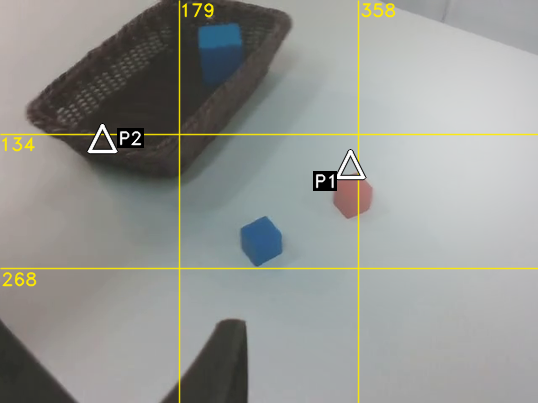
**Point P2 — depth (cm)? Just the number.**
49.8

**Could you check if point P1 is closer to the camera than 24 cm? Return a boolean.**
false

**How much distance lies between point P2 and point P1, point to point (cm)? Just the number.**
25.8

